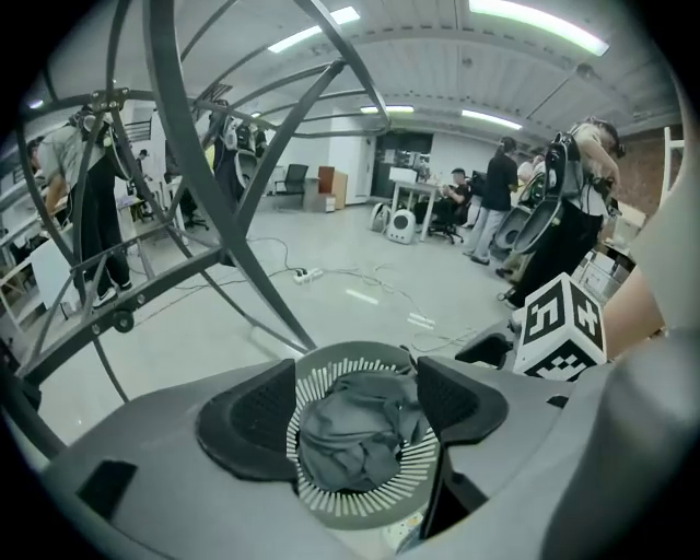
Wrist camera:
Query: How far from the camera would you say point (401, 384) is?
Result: Approx. 28.6 cm
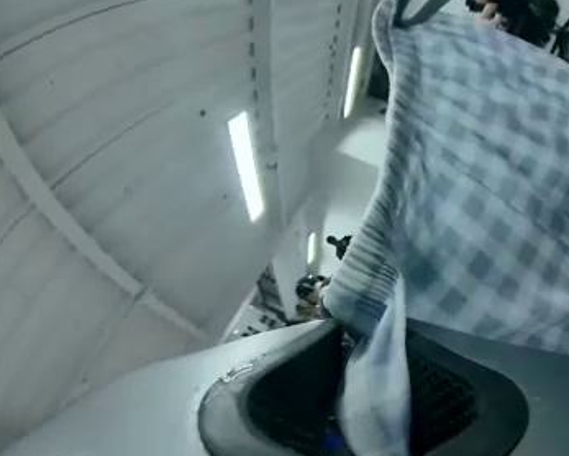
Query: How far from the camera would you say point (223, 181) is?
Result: Approx. 266.0 cm
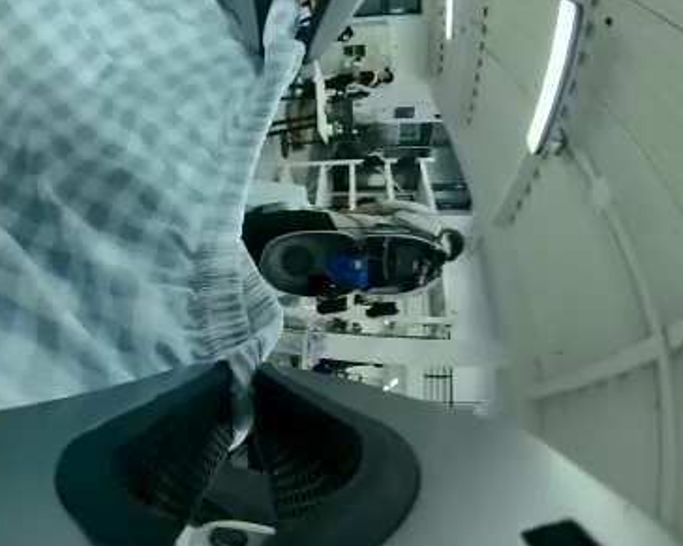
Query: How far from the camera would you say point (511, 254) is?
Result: Approx. 327.3 cm
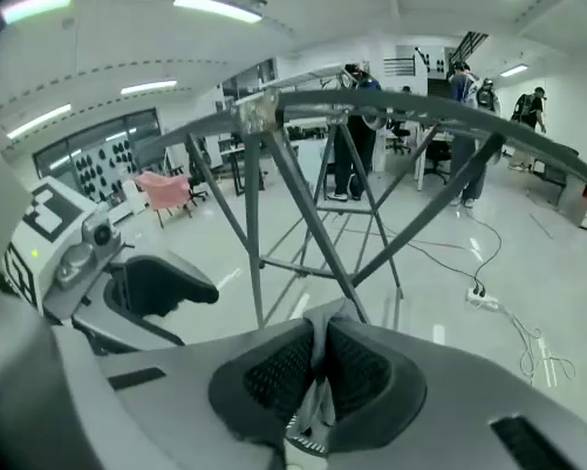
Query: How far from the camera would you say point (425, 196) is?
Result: Approx. 181.2 cm
